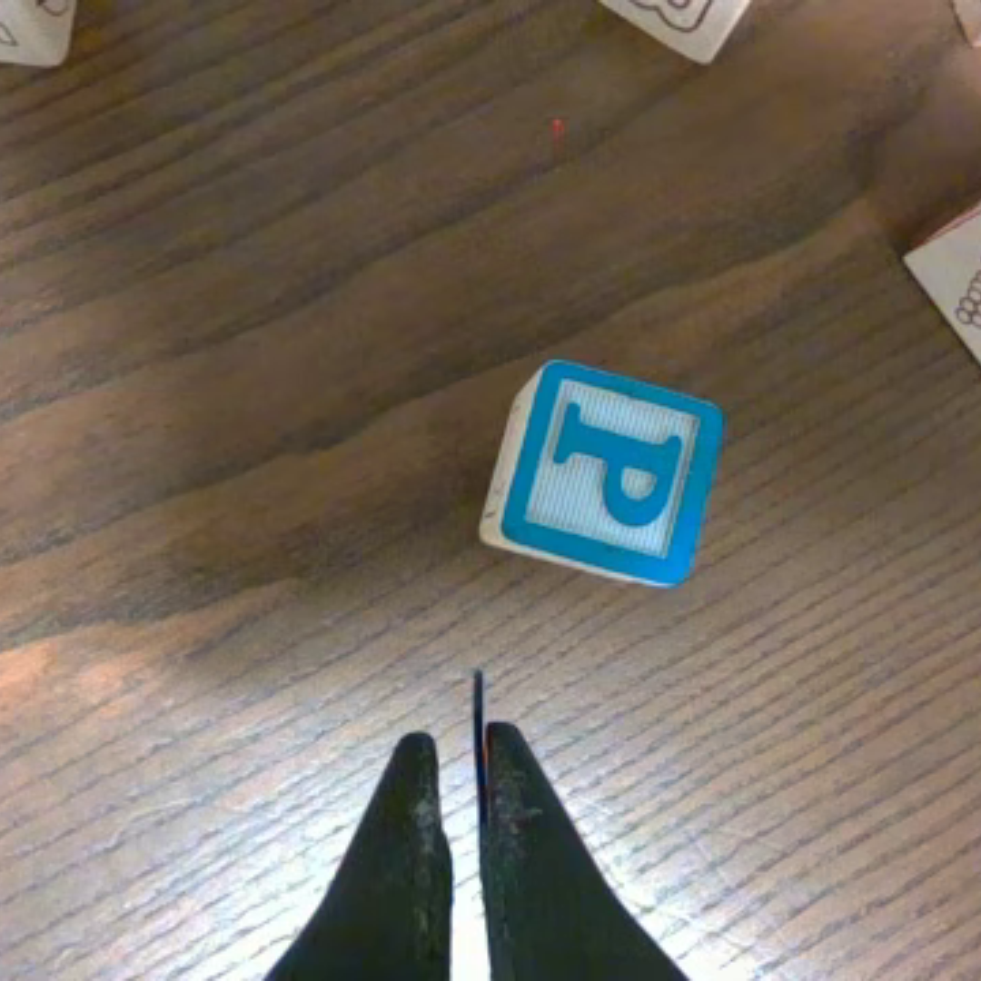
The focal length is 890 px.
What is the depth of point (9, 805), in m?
0.16
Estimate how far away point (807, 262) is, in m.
0.17
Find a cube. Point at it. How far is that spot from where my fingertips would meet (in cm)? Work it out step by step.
Where the fingertips would meet: at (440, 811), depth ≈ 9.5 cm
Cube: at (609, 450), depth ≈ 13.6 cm
Forward = object depth - fingertip depth = 13.6 - 9.5 = 4.1 cm
Right of the fingertips ≈ 2.6 cm
Down from the fingertips ≈ -4.0 cm
Total distance = sqrt(forward^2 + right^2 + down^2) = sqrt(4.1^2 + 2.6^2 + (-4.0)^2) = 6.3 cm
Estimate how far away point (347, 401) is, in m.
0.17
